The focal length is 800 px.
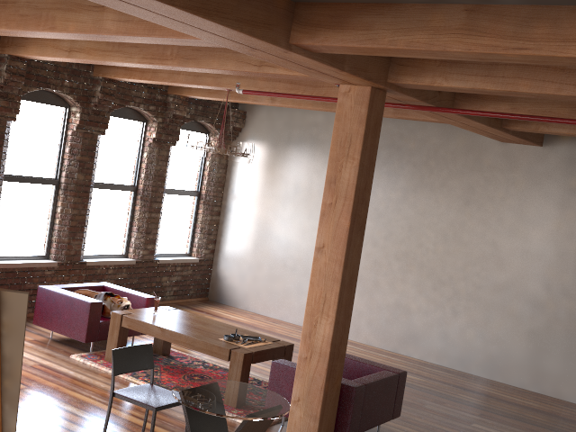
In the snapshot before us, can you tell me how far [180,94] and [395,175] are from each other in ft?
10.7

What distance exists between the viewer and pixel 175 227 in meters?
12.3

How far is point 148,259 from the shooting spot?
1168cm

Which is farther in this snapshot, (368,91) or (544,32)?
(368,91)

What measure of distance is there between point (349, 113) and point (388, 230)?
5.10 metres

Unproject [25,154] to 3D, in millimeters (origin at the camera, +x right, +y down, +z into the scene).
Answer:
(-3244, -762, 9726)

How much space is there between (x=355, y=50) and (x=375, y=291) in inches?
271

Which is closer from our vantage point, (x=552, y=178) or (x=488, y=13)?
(x=488, y=13)

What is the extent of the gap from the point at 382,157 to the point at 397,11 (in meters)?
6.84

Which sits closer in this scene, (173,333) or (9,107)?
(173,333)

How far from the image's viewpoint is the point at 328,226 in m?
6.56

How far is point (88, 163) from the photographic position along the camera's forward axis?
34.0ft

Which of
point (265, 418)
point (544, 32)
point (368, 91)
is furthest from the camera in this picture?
point (368, 91)

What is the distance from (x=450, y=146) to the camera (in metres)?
10.9

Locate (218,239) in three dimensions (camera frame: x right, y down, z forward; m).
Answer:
(-1.14, 0.39, 12.98)

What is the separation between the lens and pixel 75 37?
6.37 meters

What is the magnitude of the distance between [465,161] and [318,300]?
4.95 metres

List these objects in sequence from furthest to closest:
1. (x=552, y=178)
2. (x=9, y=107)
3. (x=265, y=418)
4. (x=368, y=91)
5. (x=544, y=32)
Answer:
(x=552, y=178) → (x=9, y=107) → (x=368, y=91) → (x=265, y=418) → (x=544, y=32)

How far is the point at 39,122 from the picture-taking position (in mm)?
9821

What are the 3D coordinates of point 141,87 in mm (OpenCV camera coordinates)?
(-2021, -1773, 10900)

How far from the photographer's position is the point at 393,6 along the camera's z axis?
4.69 m

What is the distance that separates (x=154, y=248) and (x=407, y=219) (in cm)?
370

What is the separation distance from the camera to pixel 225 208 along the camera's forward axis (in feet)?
42.4
